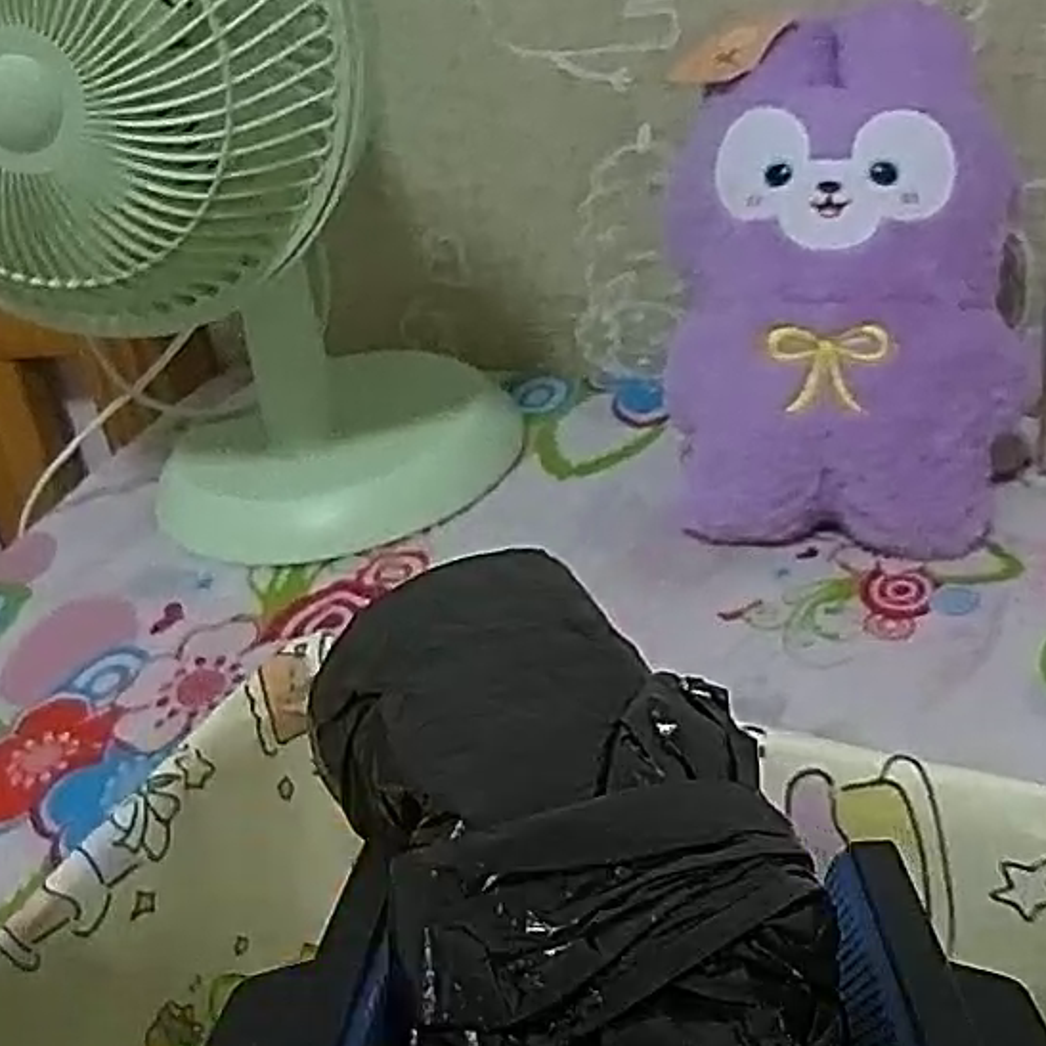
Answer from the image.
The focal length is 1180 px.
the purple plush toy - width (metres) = 0.117
